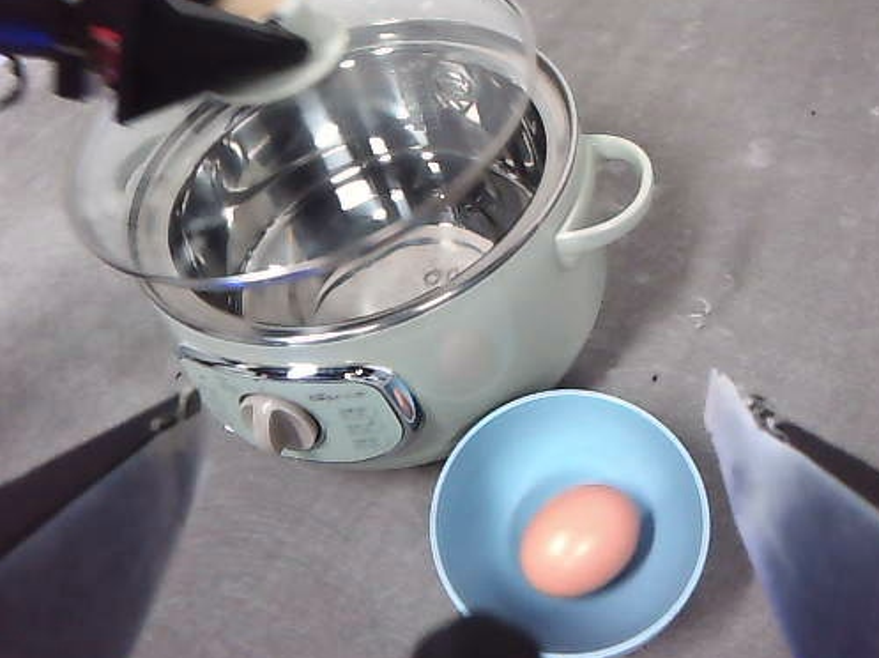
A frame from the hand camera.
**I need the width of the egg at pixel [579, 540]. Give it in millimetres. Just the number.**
58

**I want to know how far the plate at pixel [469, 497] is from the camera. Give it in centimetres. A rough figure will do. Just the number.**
38

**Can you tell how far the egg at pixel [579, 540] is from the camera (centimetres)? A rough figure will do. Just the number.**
35

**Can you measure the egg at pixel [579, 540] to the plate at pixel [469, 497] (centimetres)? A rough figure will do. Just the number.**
6

